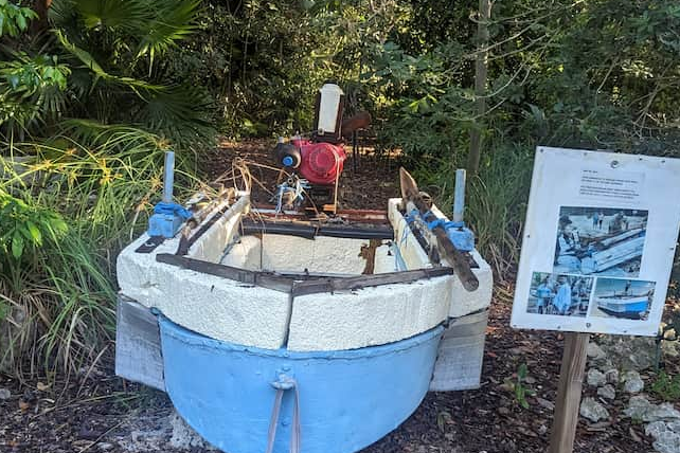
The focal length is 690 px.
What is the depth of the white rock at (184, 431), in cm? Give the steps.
Opposite edges: (173, 411), (210, 447)
Actual size ≈ 22.6 cm
Size in pixels = √((210 − 173)² + (447 − 411)²) = 52 px
Distance from the camera = focal length × actual size ÷ size in pixels = 690 × 22.6 ÷ 52 = 299.9 cm
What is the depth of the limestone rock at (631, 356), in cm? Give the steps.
Opposite edges: (606, 349), (657, 353)
Actual size ≈ 29.0 cm
Size in pixels = √((657 − 606)² + (353 − 349)²) = 51 px
Distance from the camera = focal length × actual size ÷ size in pixels = 690 × 29.0 ÷ 51 = 392.4 cm
